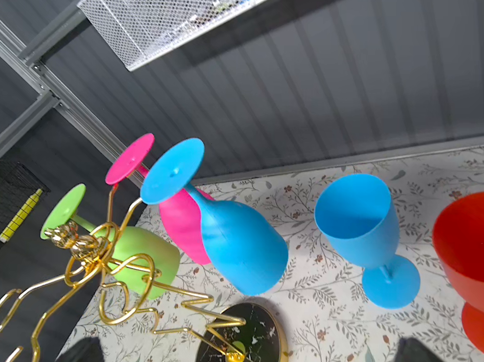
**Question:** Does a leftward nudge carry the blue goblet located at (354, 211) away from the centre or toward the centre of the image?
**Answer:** Toward the centre.

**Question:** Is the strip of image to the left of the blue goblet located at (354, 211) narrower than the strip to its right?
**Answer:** No.

